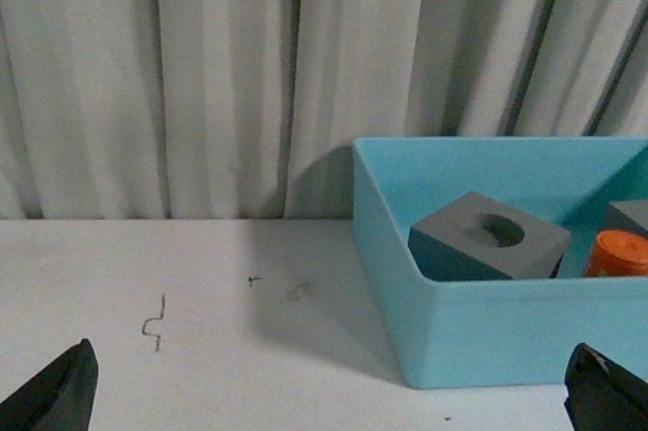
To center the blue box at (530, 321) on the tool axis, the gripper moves 16.6 cm to the right and 17.5 cm down.
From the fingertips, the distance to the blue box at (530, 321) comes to 32.8 cm.
